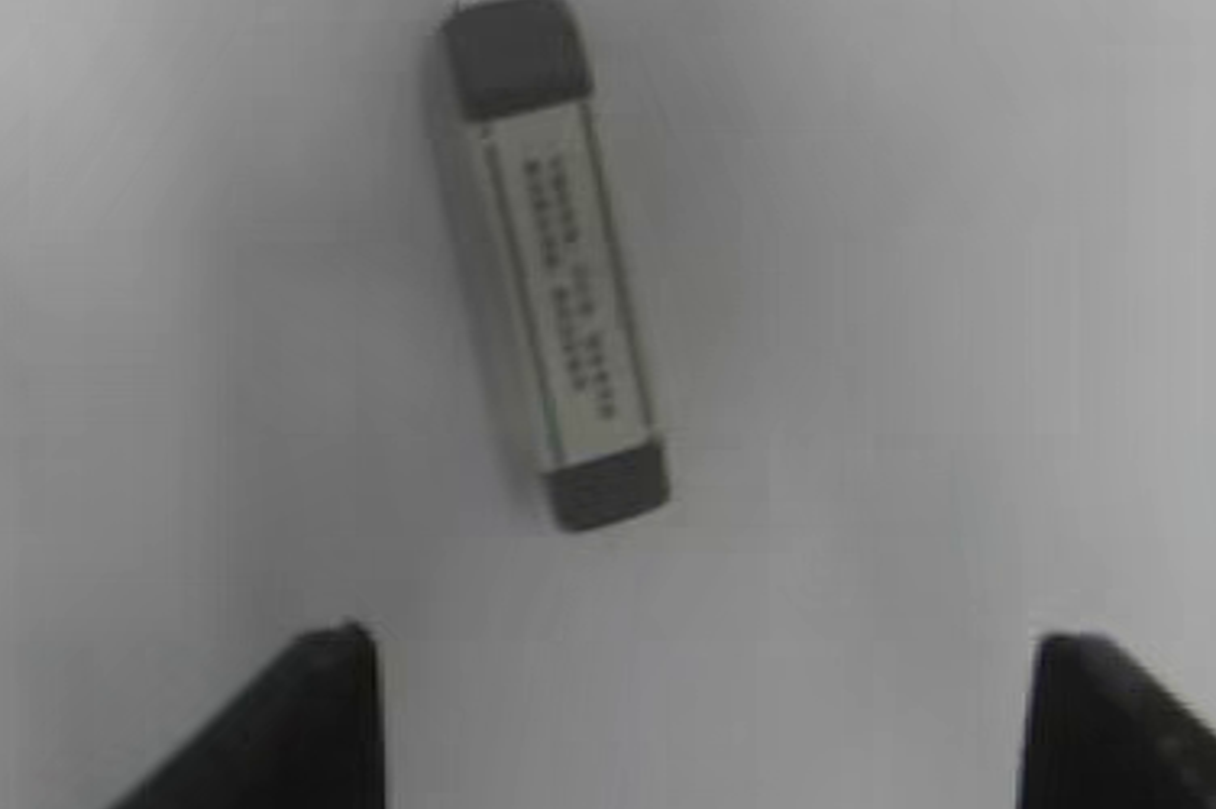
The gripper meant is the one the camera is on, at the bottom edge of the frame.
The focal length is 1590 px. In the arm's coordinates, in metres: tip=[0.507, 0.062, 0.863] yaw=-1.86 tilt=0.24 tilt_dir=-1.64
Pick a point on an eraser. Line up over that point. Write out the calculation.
Eraser: at (541, 237)
Where the gripper would land: (538, 403)
Offset right in the image ≈ 0.001 m
Offset up in the image ≈ 0.021 m
Image right, in the arm's axes = (cos(yaw), sin(yaw)) = (cos(-1.86), sin(-1.86)) = (-0.285, -0.958)
Image up, in the arm's axes = (-sin(yaw), cos(yaw)) = (0.958, -0.285)
Move = offset right · image right + offset up · image up = 0.001 · (-0.285, -0.958) + 0.021 · (0.958, -0.285) = (0.020, -0.007) m
New position = tip + move = (0.507, 0.062) + (0.020, -0.007) = (0.527, 0.055) m
Length of the move = √(0.020² + (-0.007)²) = 0.021 m
Lined up before moving (within 0.02 m)? 0.021 ≥ 0.02, so no
